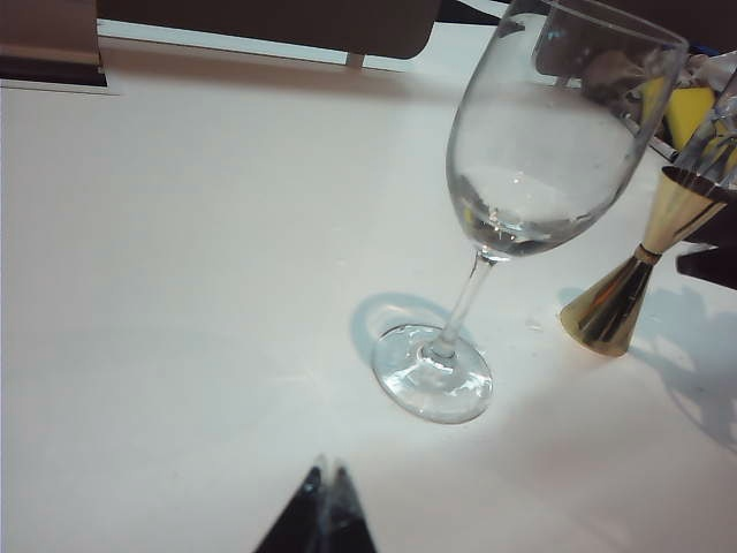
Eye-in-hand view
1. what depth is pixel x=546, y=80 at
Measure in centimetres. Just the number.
19.1
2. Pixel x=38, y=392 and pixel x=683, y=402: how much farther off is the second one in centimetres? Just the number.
11.2
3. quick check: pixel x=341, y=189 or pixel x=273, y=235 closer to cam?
pixel x=273, y=235
